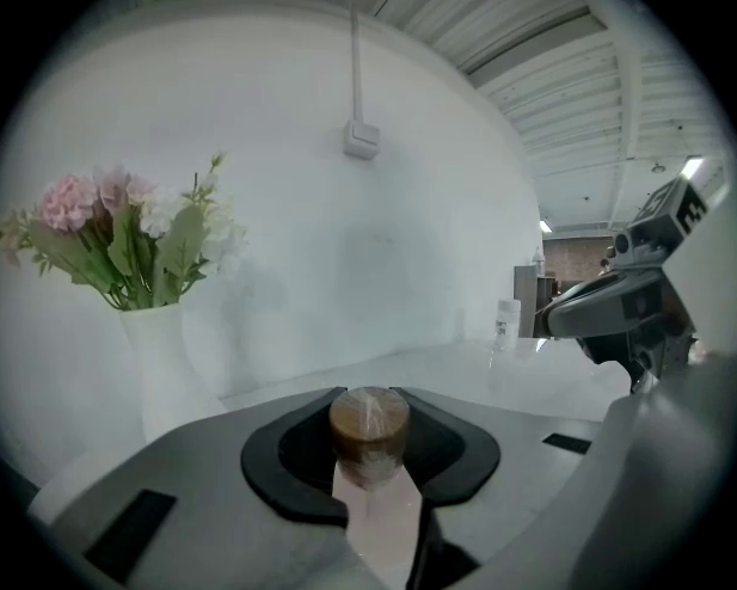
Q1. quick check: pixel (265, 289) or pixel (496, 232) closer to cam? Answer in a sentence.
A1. Comparing how far pixel (265, 289) and pixel (496, 232) are from the camera, the nearer is pixel (265, 289).

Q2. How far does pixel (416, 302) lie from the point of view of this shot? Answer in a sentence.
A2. The depth of pixel (416, 302) is 0.528 m.

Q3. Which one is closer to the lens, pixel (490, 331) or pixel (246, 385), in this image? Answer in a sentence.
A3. Out of pixel (490, 331) and pixel (246, 385), closest to the camera is pixel (246, 385).

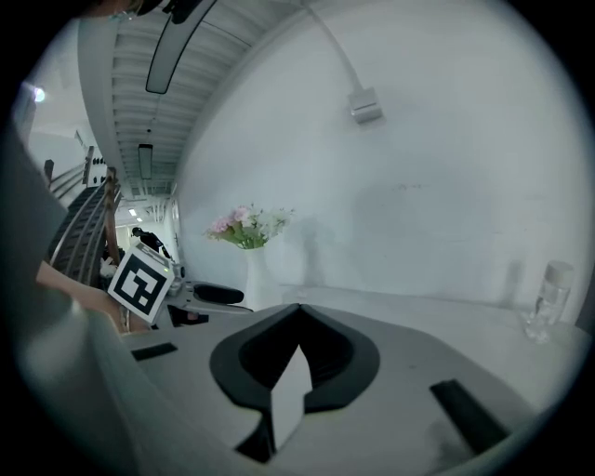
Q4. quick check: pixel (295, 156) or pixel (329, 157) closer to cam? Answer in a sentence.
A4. Comparing how far pixel (295, 156) and pixel (329, 157) are from the camera, the nearer is pixel (329, 157).

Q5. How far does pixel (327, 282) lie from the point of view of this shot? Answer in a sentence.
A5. The depth of pixel (327, 282) is 0.503 m.

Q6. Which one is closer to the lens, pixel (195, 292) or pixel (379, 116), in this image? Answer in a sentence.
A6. Out of pixel (195, 292) and pixel (379, 116), closest to the camera is pixel (195, 292).

